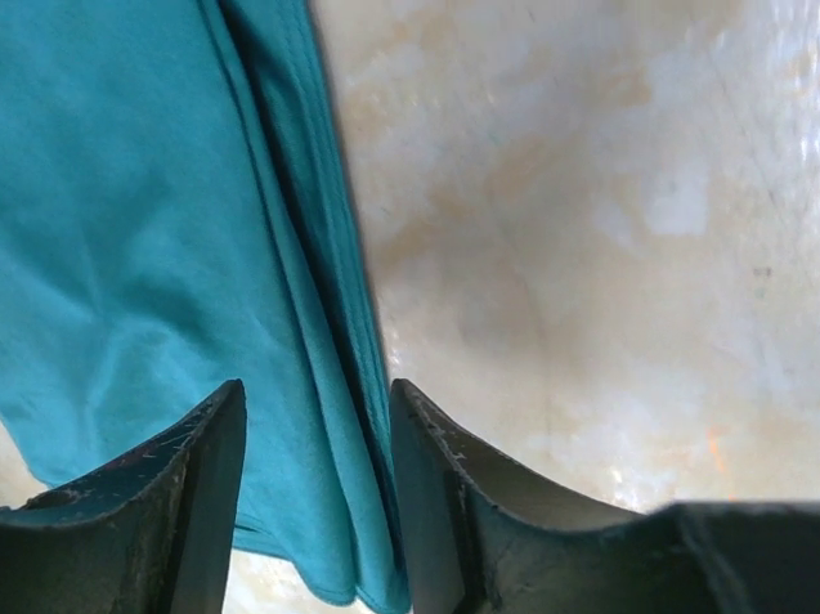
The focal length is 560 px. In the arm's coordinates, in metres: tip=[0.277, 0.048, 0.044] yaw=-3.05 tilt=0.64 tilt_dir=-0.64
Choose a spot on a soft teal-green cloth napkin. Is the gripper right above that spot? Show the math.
Soft teal-green cloth napkin: at (76, 153)
Where the gripper would land: (362, 345)
Error right in the image ≈ -0.111 m
Error up in the image ≈ 0.047 m
Image right, in the arm's axes = (cos(yaw), sin(yaw)) = (cos(-3.05), sin(-3.05)) = (-0.996, -0.091)
Image up, in the arm's axes = (-sin(yaw), cos(yaw)) = (0.091, -0.996)
Move = error right * image right + error up * image up = -0.111 * (-0.996, -0.091) + 0.047 * (0.091, -0.996) = (0.115, -0.037) m
New position = tip + move = (0.277, 0.048) + (0.115, -0.037) = (0.392, 0.011) m
Distance to move = sqrt(0.115^2 + (-0.037)^2) = 0.121 m
Lined up (within 0.02 m)? 0.121 >= 0.02, so no
